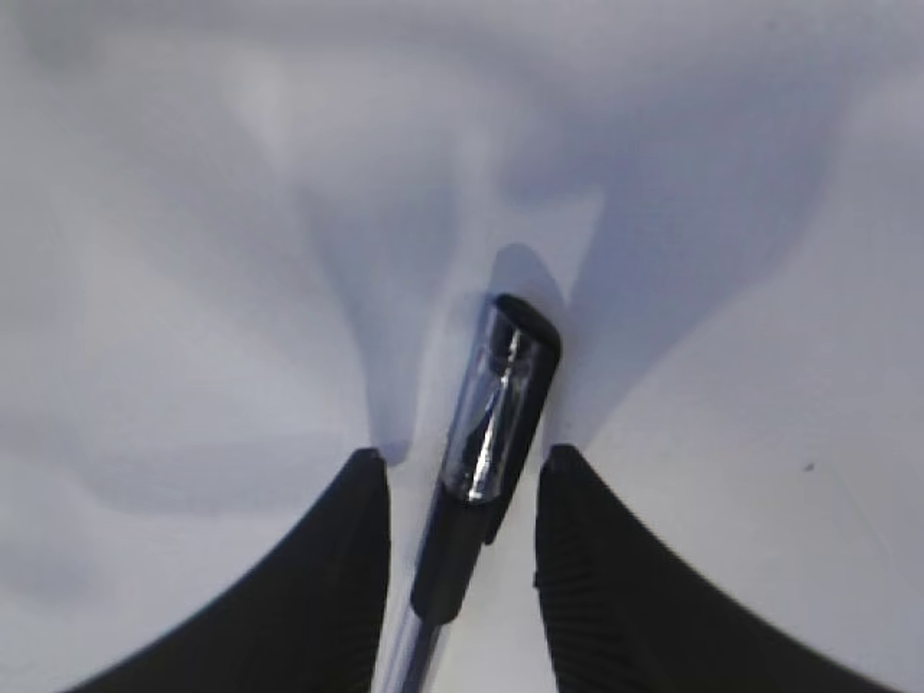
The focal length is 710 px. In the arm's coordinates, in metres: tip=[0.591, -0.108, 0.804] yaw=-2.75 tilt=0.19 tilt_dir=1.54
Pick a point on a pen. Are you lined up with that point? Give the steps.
Pen: pixel (517, 345)
Spot straight below the gripper: (457, 467)
Error right in the picture ≈ 0.009 m
Error up in the picture ≈ 0.024 m
Picture right, in the arm's axes = (cos(yaw), sin(yaw)) = (cos(-2.75), sin(-2.75)) = (-0.924, -0.382)
Picture up, in the arm's axes = (-sin(yaw), cos(yaw)) = (0.382, -0.924)
Move = error right * picture right + error up * picture up = 0.009 * (-0.924, -0.382) + 0.024 * (0.382, -0.924) = (0.001, -0.026) m
Target = tip + move = (0.591, -0.108) + (0.001, -0.026) = (0.592, -0.134) m
Length of the move = sqrt(0.001^2 + (-0.026)^2) = 0.026 m
Lined up (within 0.02 m)? 0.026 >= 0.02, so no
